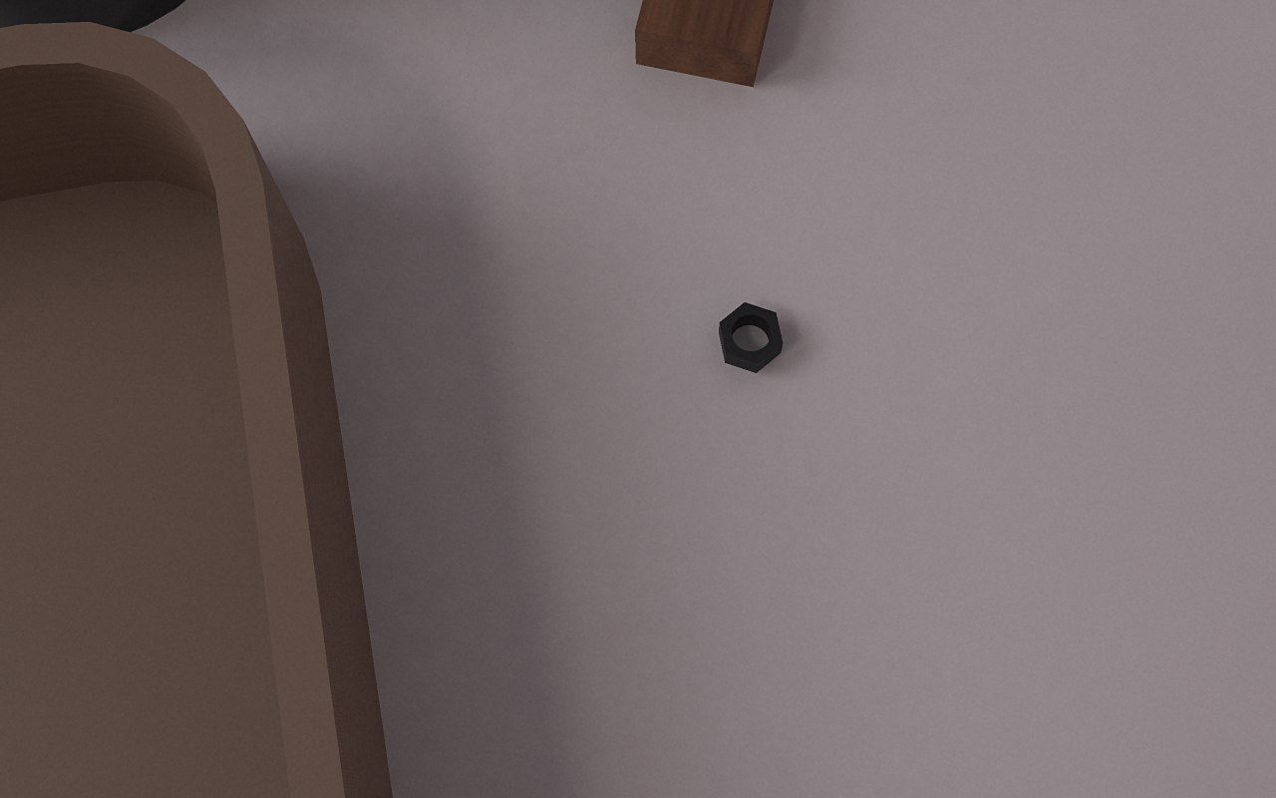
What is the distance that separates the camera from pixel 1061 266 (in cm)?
28.3

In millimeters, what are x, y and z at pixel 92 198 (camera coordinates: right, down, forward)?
(-94, -35, 286)

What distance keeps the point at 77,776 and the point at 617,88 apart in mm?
146

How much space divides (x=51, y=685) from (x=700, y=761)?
10.2cm

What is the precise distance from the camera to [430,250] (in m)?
0.285

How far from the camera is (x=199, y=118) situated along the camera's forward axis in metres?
0.245

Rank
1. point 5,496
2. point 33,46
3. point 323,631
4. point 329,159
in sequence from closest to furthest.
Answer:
point 323,631
point 33,46
point 5,496
point 329,159

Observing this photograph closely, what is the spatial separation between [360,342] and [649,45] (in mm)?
72

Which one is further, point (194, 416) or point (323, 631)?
point (194, 416)

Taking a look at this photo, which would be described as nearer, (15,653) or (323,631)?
(323,631)

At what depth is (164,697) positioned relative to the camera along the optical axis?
25.9 cm

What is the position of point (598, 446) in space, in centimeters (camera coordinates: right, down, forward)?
(-0.7, 0.8, 27.4)

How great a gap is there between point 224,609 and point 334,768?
0.056m

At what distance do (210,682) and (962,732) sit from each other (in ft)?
0.387

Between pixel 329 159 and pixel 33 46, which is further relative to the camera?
pixel 329 159

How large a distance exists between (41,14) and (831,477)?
0.518ft

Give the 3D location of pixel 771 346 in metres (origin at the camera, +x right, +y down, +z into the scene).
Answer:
(0.022, -0.009, 0.274)

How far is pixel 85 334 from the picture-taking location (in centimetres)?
27.8

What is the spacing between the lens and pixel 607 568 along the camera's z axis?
268 mm

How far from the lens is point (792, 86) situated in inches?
11.59

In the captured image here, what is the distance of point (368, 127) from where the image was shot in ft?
0.961

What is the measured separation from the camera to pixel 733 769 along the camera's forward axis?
258 millimetres

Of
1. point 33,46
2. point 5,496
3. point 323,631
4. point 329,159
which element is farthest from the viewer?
point 329,159
